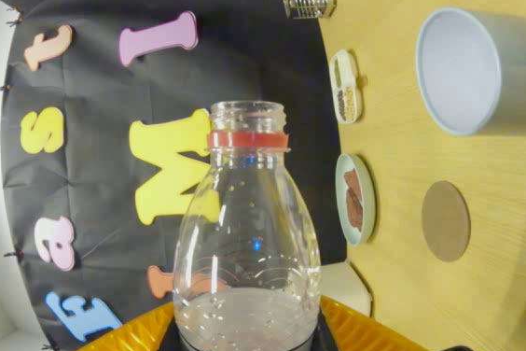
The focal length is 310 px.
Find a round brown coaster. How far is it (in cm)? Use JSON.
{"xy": [446, 213], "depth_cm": 28.8}
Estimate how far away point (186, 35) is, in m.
0.845
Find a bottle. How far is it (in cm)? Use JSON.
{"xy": [247, 253], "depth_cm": 9.8}
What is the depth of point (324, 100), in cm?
78.8
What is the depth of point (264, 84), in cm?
81.7
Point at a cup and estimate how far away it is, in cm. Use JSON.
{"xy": [488, 73], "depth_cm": 10.0}
